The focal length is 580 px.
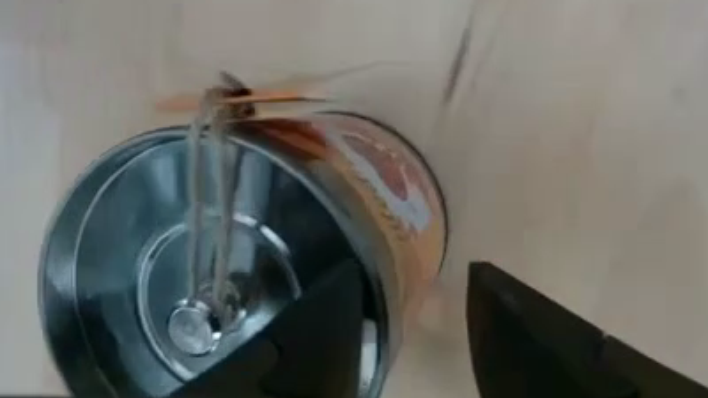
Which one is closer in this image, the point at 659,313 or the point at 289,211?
the point at 289,211

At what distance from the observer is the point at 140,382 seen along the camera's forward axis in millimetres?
122

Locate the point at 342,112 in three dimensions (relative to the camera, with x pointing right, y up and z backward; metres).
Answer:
(-0.004, 0.027, -0.180)

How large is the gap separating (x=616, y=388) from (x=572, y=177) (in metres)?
0.11

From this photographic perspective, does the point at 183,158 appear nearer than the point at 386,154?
Yes

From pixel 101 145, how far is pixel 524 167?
0.15 meters

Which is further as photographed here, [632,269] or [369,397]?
[632,269]

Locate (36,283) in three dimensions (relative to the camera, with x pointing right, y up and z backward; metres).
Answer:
(-0.128, -0.034, -0.231)

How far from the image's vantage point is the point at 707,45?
0.15 m

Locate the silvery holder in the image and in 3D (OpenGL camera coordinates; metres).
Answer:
(238, 278), at (-0.022, -0.015, -0.112)

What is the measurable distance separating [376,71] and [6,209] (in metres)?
0.16

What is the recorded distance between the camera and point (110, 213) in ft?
0.39

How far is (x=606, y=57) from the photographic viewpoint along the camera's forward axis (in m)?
0.16

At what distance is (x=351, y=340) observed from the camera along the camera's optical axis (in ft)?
0.27

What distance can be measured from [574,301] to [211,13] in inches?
5.76

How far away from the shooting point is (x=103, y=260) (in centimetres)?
12.1

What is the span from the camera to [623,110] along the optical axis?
0.517ft

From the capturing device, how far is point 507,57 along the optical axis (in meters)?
0.16
